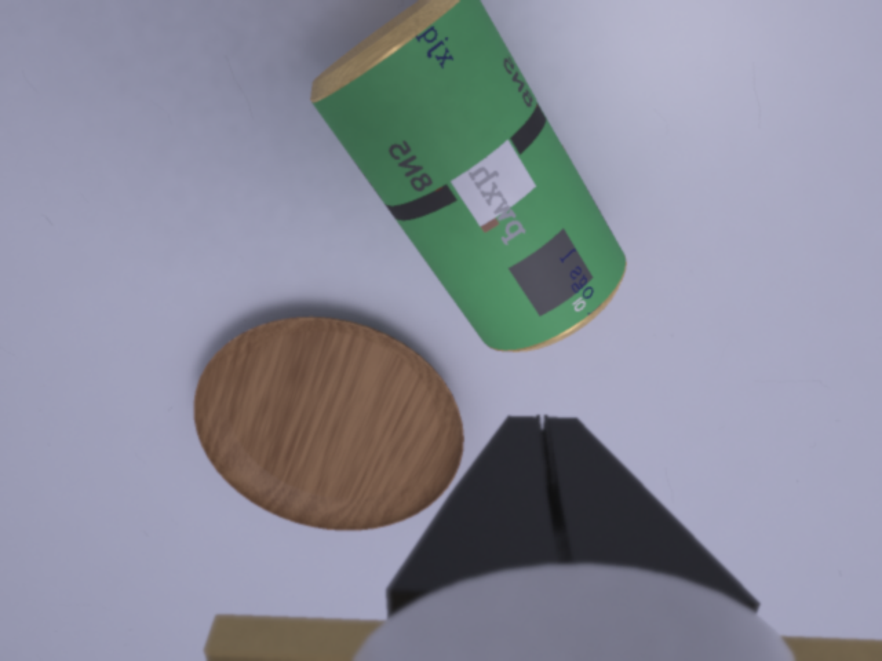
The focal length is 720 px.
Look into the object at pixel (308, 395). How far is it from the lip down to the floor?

11 millimetres

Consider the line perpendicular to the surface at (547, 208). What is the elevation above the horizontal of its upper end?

51°

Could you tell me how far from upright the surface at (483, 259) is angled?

79°

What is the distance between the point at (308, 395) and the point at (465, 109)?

188 millimetres

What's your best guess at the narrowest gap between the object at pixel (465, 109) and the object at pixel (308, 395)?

41 millimetres

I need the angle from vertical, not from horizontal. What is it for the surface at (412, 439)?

90°

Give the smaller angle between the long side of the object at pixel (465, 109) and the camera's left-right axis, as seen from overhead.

57°

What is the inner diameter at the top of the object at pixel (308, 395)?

135 millimetres

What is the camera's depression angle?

58°

